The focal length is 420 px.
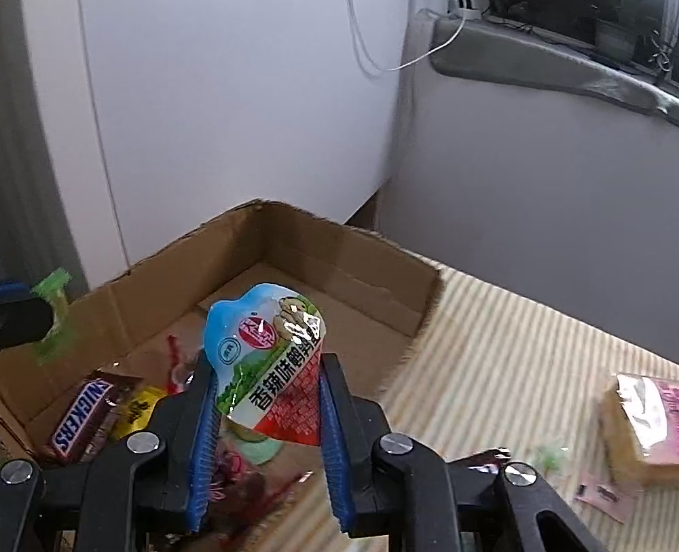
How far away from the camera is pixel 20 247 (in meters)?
0.295

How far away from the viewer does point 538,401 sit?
10.85 inches

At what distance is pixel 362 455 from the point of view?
0.266 feet

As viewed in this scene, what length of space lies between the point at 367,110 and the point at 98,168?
472 mm

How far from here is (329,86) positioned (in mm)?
478

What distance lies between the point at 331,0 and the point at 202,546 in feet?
1.669

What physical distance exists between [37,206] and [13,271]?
13.1 cm

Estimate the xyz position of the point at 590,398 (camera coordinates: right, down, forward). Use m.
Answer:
(0.201, 0.096, 0.277)

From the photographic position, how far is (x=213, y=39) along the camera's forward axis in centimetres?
27.5

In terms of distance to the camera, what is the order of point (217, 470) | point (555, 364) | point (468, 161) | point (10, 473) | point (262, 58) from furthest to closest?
1. point (468, 161)
2. point (262, 58)
3. point (555, 364)
4. point (217, 470)
5. point (10, 473)

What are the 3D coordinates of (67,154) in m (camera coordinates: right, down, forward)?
(-0.152, -0.070, 0.195)

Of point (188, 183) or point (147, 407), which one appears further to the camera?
point (188, 183)

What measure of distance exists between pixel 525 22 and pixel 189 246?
140.6 centimetres

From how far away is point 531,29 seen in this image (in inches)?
44.21

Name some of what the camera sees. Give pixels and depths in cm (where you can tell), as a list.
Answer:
- box (398,263): 29.3 cm
- pink-labelled cake pack (659,429)
- green packet (53,284): 15.3 cm
- white cabinet (228,66): 30.4 cm

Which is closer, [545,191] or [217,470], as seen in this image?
[217,470]

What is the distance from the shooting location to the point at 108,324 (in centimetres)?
24.4

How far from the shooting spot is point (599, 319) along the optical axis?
0.773 meters
